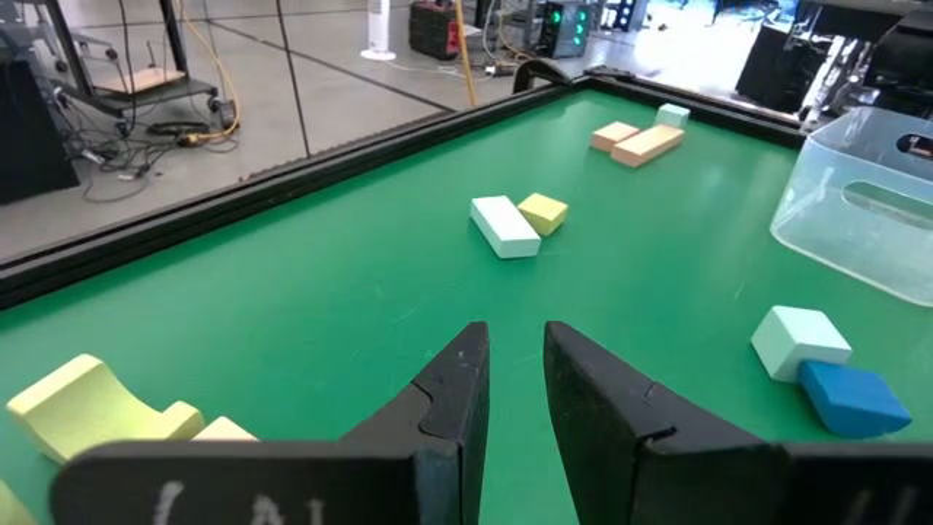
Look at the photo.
(1) Suppose the yellow arched block near (76, 410) and the blue block near (860, 409) switched positions. On which side of the blue block near (860, 409) would the yellow arched block near (76, 410) then be, left or right?
Solution: right
(2) If a vertical line is drawn on the image halfway between the yellow arched block near (76, 410) and the blue block near (860, 409), is the blue block near (860, 409) to its left or right?
Solution: right
